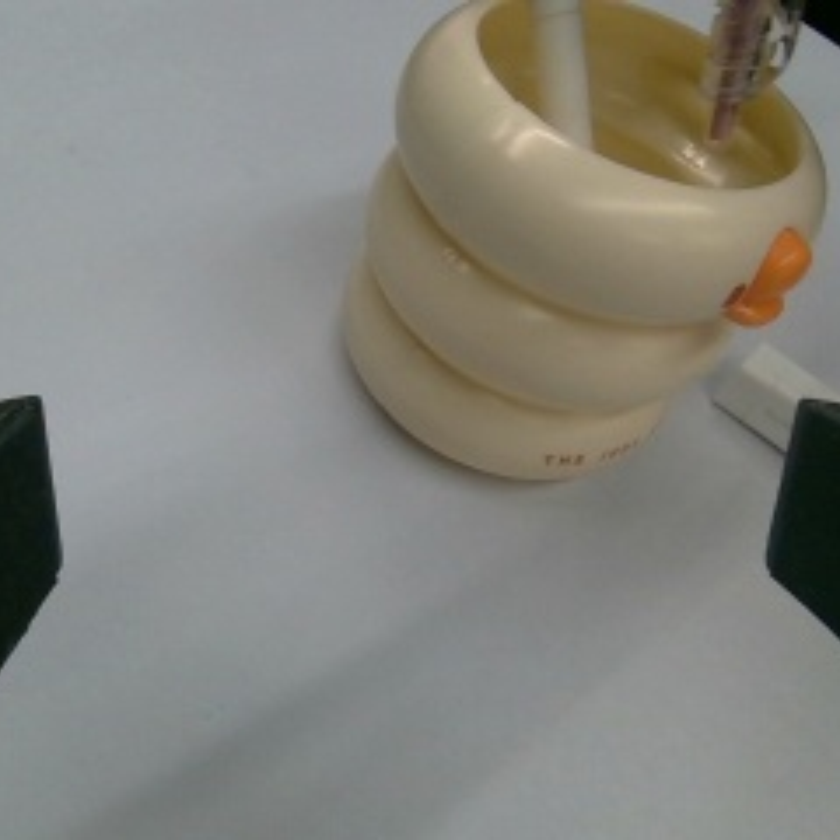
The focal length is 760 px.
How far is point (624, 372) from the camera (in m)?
0.177
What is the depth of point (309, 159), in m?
0.292
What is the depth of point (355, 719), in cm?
17.3
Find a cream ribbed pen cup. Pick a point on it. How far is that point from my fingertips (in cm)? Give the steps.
Where the fingertips would meet: pixel (431, 434), depth ≈ 11.2 cm
Cream ribbed pen cup: pixel (568, 267), depth ≈ 15.5 cm
Ahead = object depth - fingertip depth = 15.5 - 11.2 = 4.3 cm
Right of the fingertips ≈ 3.2 cm
Down from the fingertips ≈ -3.3 cm
Distance = sqrt(ahead^2 + right^2 + down^2) = sqrt(4.3^2 + 3.2^2 + (-3.3)^2) = 6.3 cm
